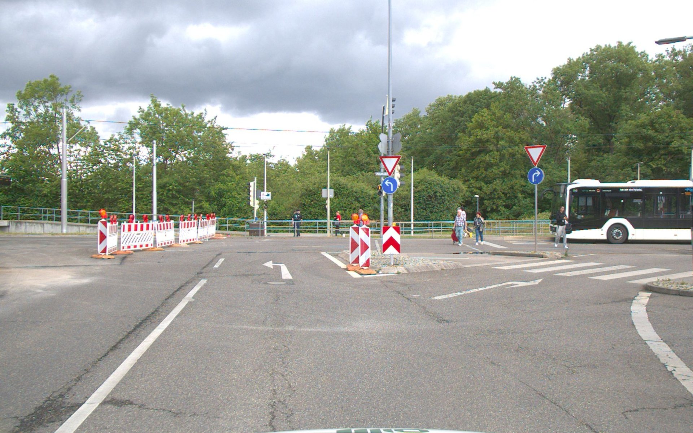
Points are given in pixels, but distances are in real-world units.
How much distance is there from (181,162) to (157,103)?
18.8ft

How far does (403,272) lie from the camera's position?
51.9ft

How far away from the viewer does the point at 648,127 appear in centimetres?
5241

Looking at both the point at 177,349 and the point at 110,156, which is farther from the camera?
the point at 110,156

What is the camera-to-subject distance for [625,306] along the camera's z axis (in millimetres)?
10373

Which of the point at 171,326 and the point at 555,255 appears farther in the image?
the point at 555,255

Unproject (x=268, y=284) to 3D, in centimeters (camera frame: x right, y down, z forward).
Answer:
(-188, 154, 1311)

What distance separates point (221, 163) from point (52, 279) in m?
38.3

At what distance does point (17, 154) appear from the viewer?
5494cm

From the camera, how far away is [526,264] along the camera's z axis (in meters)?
18.2

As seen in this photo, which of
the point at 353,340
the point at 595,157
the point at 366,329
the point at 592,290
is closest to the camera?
the point at 353,340

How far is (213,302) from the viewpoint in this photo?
10148 mm

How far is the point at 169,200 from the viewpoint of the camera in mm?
49451

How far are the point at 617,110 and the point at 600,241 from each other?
48852 millimetres

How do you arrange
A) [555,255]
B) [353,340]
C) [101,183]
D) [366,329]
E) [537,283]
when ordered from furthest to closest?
[101,183] > [555,255] > [537,283] > [366,329] > [353,340]

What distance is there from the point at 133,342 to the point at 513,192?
67137 millimetres

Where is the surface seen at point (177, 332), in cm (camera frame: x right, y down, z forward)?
(-227, 148, 756)

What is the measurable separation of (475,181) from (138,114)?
44.1m

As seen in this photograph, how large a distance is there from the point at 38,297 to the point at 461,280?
9.12 m

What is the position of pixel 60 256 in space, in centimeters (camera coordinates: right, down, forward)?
(-1022, 146, 2046)

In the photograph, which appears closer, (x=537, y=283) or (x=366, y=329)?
(x=366, y=329)

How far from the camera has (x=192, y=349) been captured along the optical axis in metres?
6.68

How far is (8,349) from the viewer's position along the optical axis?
6402 millimetres
